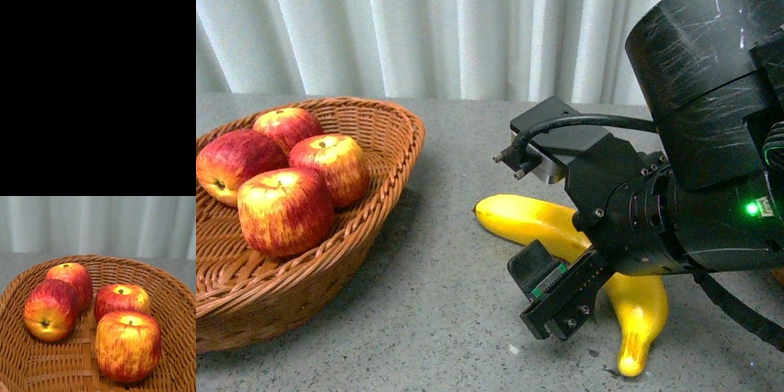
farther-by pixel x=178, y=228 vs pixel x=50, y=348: 13.9 in
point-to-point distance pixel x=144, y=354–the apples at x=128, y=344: 0.7 in
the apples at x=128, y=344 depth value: 9.9 in
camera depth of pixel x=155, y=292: 16.2 in
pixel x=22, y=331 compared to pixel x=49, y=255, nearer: Pixel x=22, y=331
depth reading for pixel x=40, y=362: 11.9 in
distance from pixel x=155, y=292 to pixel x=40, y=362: 7.9 in
